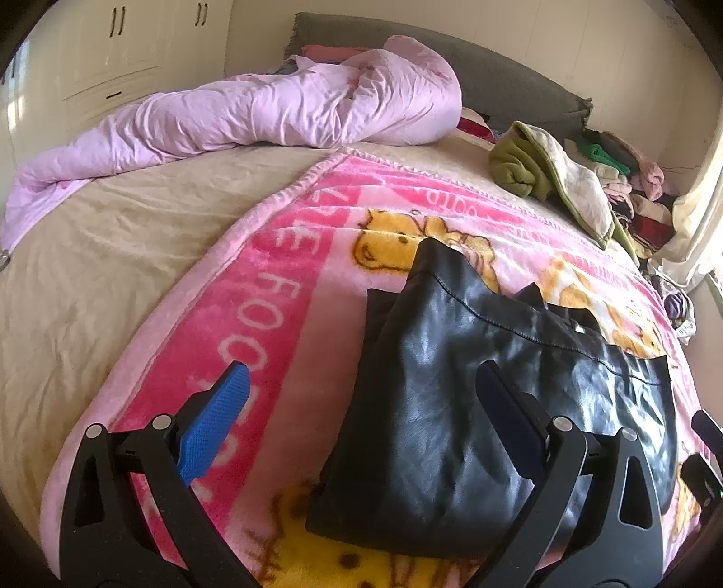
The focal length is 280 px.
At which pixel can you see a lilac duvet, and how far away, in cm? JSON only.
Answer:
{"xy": [280, 113], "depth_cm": 49.0}

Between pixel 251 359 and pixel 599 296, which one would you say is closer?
pixel 251 359

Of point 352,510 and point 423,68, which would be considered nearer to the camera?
point 352,510

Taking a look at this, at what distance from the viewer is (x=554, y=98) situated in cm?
116.9

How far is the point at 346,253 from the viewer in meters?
0.312

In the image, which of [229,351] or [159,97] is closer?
[229,351]

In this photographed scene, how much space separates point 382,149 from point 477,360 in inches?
25.76

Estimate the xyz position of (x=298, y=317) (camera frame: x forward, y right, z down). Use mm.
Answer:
(238, -55, 25)

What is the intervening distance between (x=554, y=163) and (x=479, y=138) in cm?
72.8

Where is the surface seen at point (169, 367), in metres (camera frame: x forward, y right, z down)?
(0.177, -0.152, 0.062)

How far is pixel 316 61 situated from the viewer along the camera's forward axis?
1327mm

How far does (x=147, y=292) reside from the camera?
228 mm

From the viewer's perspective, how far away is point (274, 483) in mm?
142

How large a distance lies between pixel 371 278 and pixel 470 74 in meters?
1.772

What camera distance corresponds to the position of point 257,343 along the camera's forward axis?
210mm

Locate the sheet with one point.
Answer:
[104,253]

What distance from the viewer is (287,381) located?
194mm

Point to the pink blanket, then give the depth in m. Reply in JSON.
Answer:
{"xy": [280, 290], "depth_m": 0.257}

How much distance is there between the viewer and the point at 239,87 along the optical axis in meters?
0.453

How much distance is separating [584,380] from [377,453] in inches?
8.03

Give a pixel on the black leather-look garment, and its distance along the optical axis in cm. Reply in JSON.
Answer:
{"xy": [437, 400], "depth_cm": 16.3}
